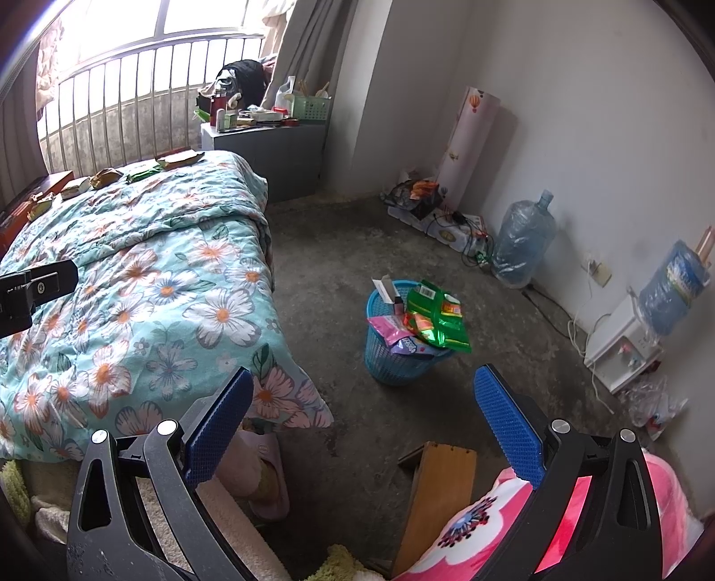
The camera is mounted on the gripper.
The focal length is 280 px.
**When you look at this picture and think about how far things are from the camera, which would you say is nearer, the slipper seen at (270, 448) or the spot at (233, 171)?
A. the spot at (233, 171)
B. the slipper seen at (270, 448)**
A

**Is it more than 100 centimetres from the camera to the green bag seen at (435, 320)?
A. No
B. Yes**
A

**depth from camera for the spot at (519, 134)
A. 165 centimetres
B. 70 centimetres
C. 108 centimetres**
C

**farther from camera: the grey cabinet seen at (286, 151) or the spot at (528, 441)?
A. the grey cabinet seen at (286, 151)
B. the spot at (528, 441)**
A

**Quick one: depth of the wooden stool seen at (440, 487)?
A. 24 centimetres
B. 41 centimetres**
B

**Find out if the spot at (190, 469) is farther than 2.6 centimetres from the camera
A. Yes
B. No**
A

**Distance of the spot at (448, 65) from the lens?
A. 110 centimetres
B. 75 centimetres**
A

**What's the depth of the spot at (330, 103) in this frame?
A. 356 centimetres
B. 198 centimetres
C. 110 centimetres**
C

